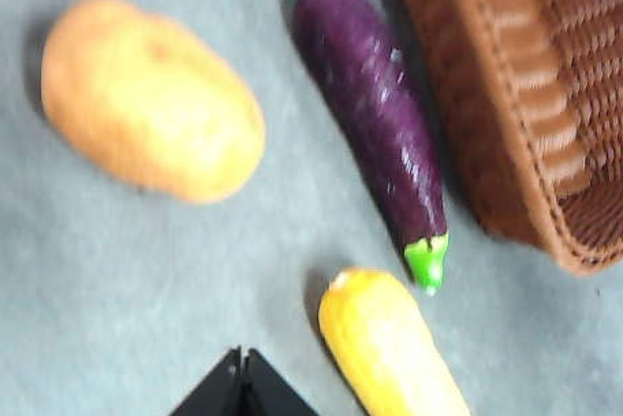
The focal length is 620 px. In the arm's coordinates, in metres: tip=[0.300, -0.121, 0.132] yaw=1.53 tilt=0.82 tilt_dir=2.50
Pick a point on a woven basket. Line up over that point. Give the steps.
Woven basket: at (549, 85)
Going straight down, the gripper lands at: (77, 396)
Gap right in the picture ≈ 0.324 m
Gap up in the picture ≈ 0.222 m
Picture right, in the arm's axes = (cos(yaw), sin(yaw)) = (cos(1.53), sin(1.53)) = (0.041, 0.999)
Picture up, in the arm's axes = (-sin(yaw), cos(yaw)) = (-0.999, 0.041)
Move = gap right · picture right + gap up · picture up = 0.324 · (0.041, 0.999) + 0.222 · (-0.999, 0.041) = (-0.208, 0.333) m
Target = tip + move = (0.300, -0.121) + (-0.208, 0.333) = (0.092, 0.212) m
Distance to move = √((-0.208)² + 0.333²) = 0.393 m
Lined up already (within 0.02 m)? 0.393 ≥ 0.02, so no
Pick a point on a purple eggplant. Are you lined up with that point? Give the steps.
Purple eggplant: at (351, 55)
Going straight down, the gripper lands at: (77, 396)
Gap right in the picture ≈ 0.114 m
Gap up in the picture ≈ 0.164 m
Picture right, in the arm's axes = (cos(yaw), sin(yaw)) = (cos(1.53), sin(1.53)) = (0.041, 0.999)
Picture up, in the arm's axes = (-sin(yaw), cos(yaw)) = (-0.999, 0.041)
Move = gap right · picture right + gap up · picture up = 0.114 · (0.041, 0.999) + 0.164 · (-0.999, 0.041) = (-0.159, 0.121) m
Target = tip + move = (0.300, -0.121) + (-0.159, 0.121) = (0.141, 0.000) m
Distance to move = √((-0.159)² + 0.121²) = 0.200 m
Lined up (within 0.02 m)? 0.200 ≥ 0.02, so no
